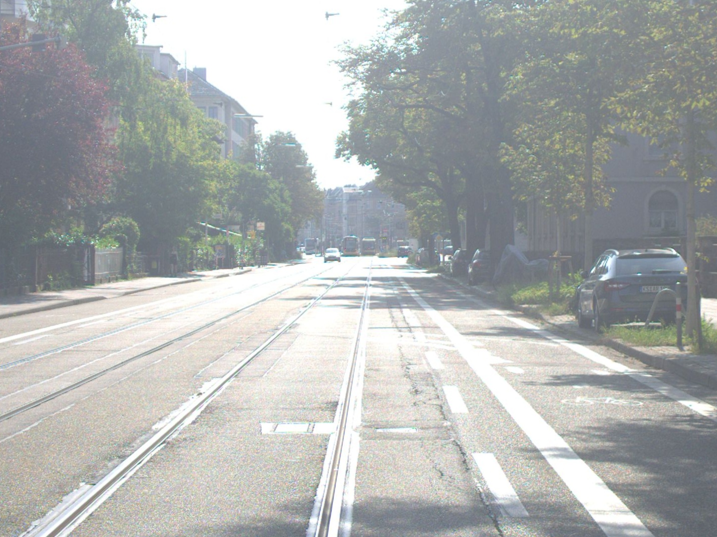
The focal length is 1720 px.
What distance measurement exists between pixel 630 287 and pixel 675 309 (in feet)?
2.74

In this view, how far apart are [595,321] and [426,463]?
19139 mm

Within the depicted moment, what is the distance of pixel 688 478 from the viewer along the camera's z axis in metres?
12.2

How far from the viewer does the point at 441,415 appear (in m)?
16.7

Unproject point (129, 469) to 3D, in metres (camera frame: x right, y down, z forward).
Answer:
(-1.69, 1.48, 12.69)

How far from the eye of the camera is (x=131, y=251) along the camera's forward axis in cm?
7892

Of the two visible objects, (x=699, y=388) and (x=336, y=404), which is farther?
(x=699, y=388)

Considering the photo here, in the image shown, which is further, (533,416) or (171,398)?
(171,398)

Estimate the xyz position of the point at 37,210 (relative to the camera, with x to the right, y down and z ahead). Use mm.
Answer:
(-10260, -1833, 54848)

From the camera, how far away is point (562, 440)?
14.7m

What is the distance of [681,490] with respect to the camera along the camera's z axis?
11.7 metres

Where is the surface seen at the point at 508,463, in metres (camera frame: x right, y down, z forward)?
(1.13, 1.46, 12.95)

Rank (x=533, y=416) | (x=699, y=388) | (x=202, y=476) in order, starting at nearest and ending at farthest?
(x=202, y=476) < (x=533, y=416) < (x=699, y=388)

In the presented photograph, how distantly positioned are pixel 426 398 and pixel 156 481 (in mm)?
7296

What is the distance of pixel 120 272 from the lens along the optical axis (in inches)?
2965

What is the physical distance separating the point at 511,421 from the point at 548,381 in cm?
537

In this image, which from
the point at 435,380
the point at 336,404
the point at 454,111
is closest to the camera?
the point at 336,404

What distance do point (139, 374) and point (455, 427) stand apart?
25.0ft

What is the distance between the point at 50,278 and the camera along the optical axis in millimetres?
58399

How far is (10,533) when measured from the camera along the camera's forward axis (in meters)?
9.62

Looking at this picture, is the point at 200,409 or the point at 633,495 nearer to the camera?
the point at 633,495

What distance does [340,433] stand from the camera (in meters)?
15.3

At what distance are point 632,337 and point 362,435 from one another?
41.9 ft
